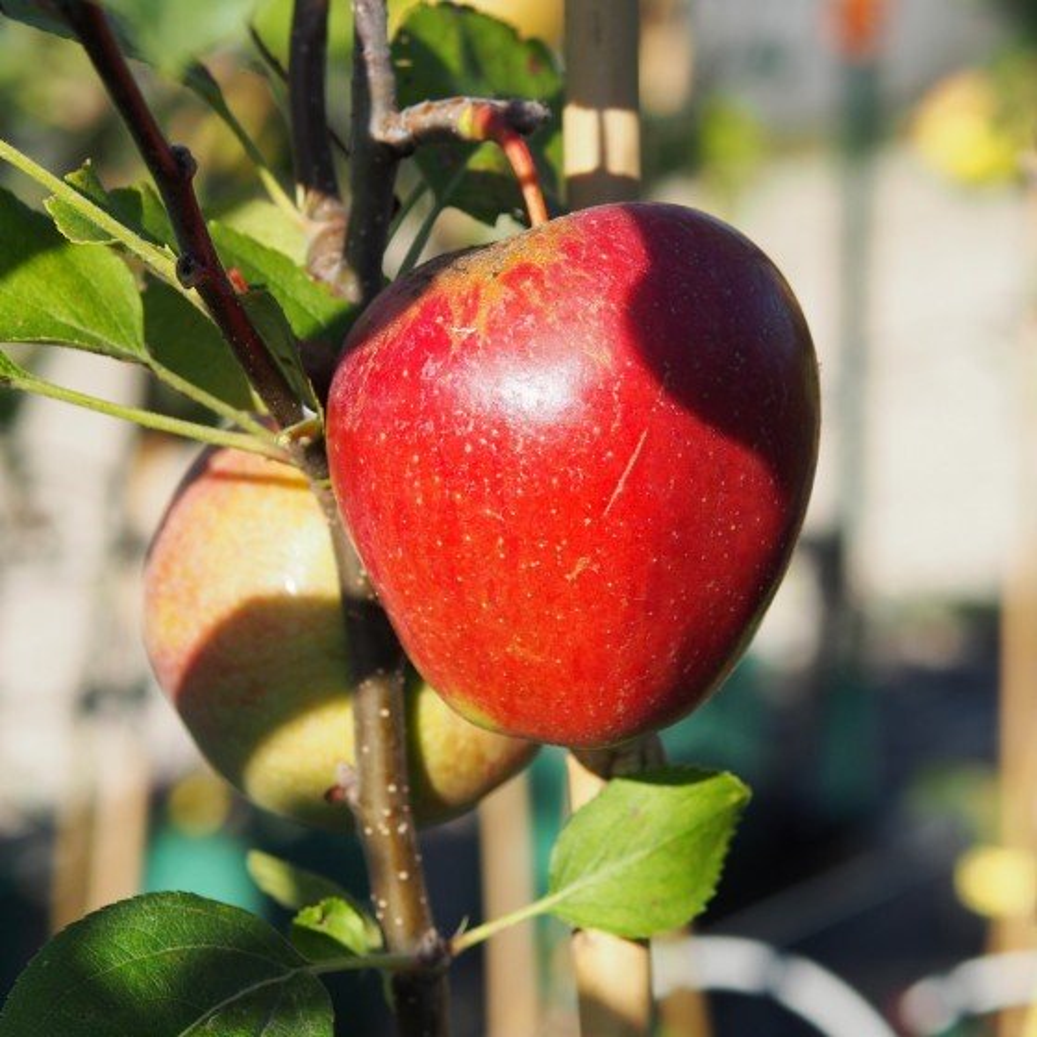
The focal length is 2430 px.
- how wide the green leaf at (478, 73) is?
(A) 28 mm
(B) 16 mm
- A
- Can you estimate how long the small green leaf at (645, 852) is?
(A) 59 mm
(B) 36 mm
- B
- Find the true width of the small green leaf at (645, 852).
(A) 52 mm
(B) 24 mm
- B
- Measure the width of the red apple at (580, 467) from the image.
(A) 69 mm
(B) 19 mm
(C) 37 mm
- A
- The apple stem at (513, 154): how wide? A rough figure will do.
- 4 mm
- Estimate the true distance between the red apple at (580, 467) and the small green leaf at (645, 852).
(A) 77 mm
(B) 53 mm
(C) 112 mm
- A
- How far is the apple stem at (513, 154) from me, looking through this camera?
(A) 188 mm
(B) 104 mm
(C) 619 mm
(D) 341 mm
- D
